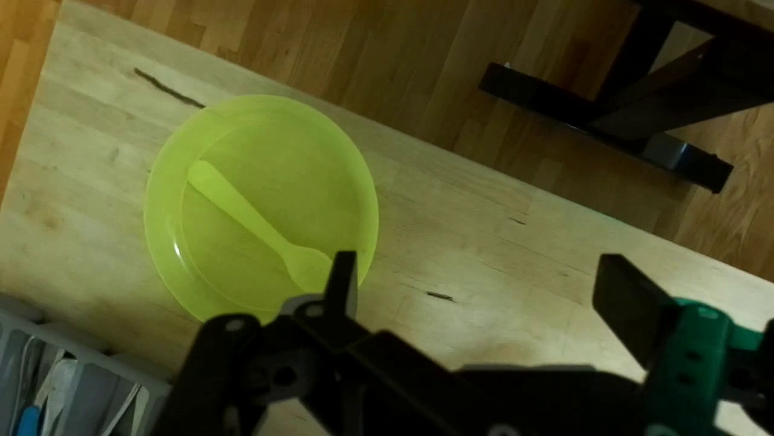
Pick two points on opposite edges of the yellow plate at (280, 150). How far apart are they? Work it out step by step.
Real size ≈ 18.3 cm
Edge pixels: (150, 252), (364, 160)
Size in the image = √((364 − 150)² + (252 − 160)²) = 233 px
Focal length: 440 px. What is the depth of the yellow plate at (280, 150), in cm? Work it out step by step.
Depth = focal length × real size ÷ size in the image = 440 × 18.3 ÷ 233 = 34.6 cm
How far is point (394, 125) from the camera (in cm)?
123.8
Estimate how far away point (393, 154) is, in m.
0.340
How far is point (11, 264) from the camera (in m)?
0.384
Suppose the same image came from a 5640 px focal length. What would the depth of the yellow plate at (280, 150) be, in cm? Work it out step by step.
Depth = focal length × real size ÷ size in the image = 5640 × 18.3 ÷ 233 = 443.0 cm
